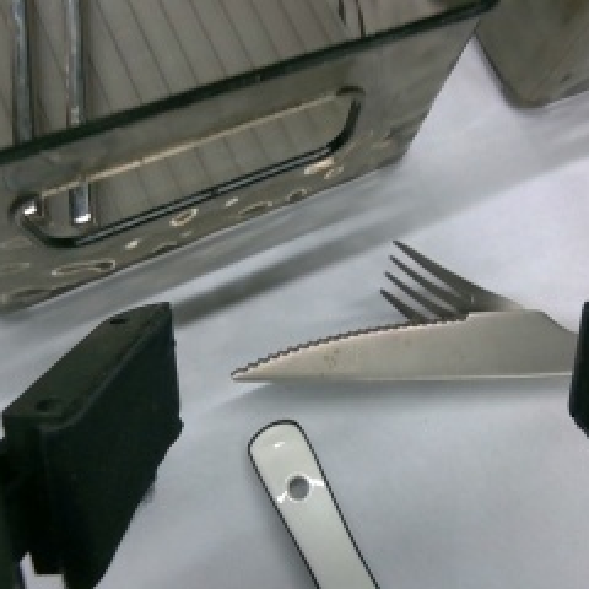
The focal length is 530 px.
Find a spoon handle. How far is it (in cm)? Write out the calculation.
Pixel: (305, 504)
Edges: (286, 524), (334, 500)
Apparent size = √((334 - 286)² + (524 - 500)²) = 54 px
Physical size ≈ 1.6 cm
Distance = focal length × physical size / apparent size = 530 × 1.6 / 54 = 15.7 cm
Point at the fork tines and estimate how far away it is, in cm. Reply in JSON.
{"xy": [435, 288], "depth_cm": 17.8}
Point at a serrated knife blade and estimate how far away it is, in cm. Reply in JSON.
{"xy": [403, 352], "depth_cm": 15.6}
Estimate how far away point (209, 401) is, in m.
0.161
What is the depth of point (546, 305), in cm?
18.3
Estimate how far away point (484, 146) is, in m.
0.196
